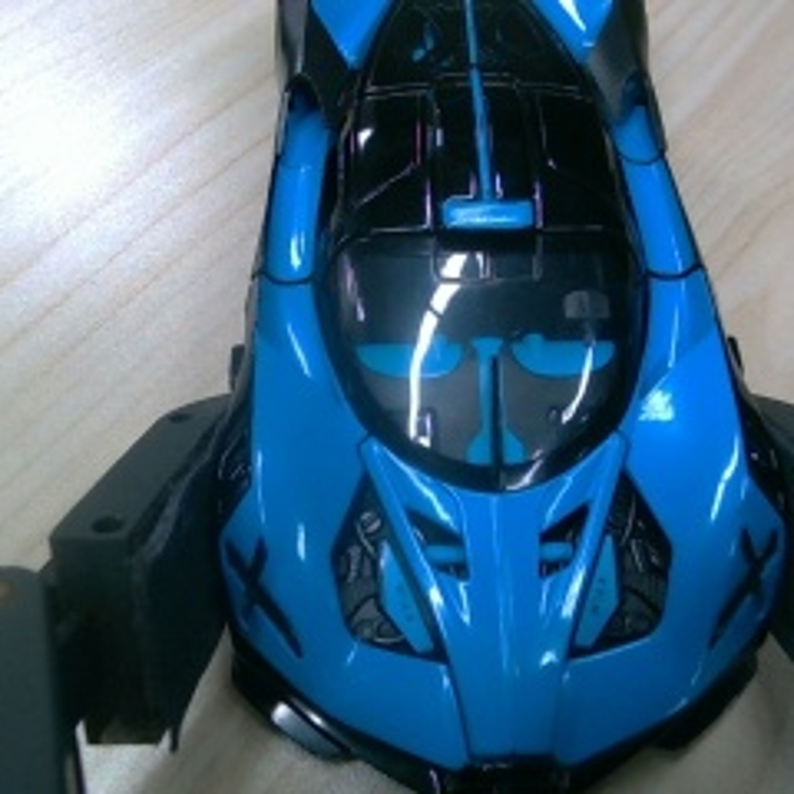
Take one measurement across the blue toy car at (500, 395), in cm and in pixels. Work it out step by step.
Physical span: about 5.8 cm
Edge pixels: (236, 395), (746, 395)
Span in the image = 746 - 236 = 510 px
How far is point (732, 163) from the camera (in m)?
0.148
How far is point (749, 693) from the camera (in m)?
0.096
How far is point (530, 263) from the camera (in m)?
0.082
